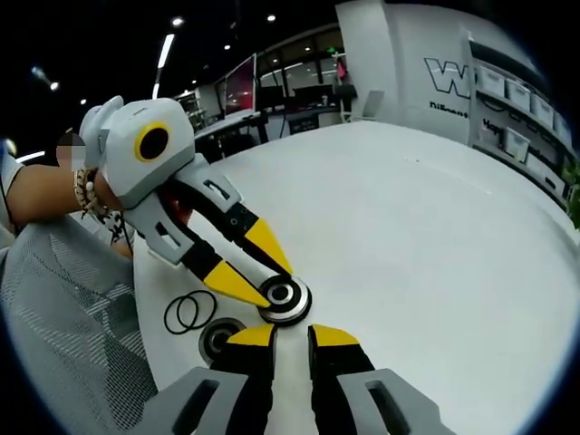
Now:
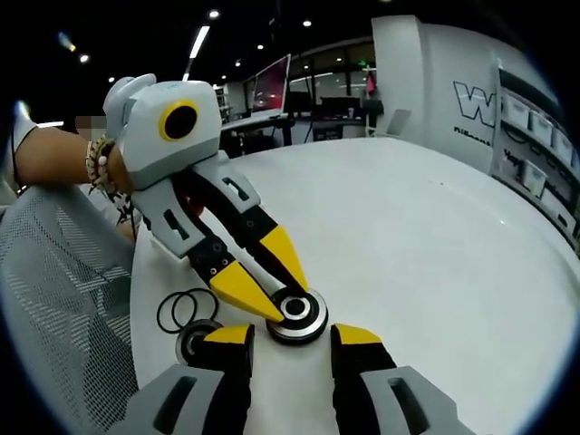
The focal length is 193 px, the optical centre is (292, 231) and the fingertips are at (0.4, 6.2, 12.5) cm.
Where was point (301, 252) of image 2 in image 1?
[282, 241]
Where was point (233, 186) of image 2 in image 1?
[214, 187]
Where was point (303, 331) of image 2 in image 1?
[288, 313]
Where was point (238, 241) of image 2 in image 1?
[227, 236]
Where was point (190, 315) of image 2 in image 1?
[193, 315]
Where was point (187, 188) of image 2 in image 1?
[174, 193]
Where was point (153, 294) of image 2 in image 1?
[157, 302]
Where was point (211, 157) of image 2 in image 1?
[190, 162]
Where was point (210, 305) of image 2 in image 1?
[210, 304]
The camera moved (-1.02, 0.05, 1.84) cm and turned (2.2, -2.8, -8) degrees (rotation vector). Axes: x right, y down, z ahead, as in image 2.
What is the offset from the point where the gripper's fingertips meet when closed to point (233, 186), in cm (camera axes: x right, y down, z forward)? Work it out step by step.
Same point in image 1: (214, 187)
Lens distortion: small
Corrected for the turn = (214, 187) rotated by (-2.2, 2.8, 8) degrees = (232, 186)
Disparity in x = 232 - 233 = -1 px, too small to triangulate
Depth ≈ 13.9 cm
Right of the camera ≈ -4.5 cm
Down from the camera ≈ -3.5 cm
Offset = (right, down, depth) - fingertips = (-4.5, -3.5, 13.9) - (0.4, 6.2, 12.5) = (-4.9, -9.7, 1.4) cm
Would the fingertips close on that exact spot? no
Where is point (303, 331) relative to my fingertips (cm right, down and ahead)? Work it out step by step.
Same point in image 1: (288, 313)
Lens distortion: too large to triangulate
Depth ≈ 10.8 cm
Right of the camera ≈ 0.7 cm
Down from the camera ≈ 6.2 cm
Offset = (right, down, depth) - fingertips = (0.7, 6.2, 10.8) - (0.4, 6.2, 12.5) = (0.3, 0.0, -1.7) cm
Would the fingertips close on that exact spot? yes
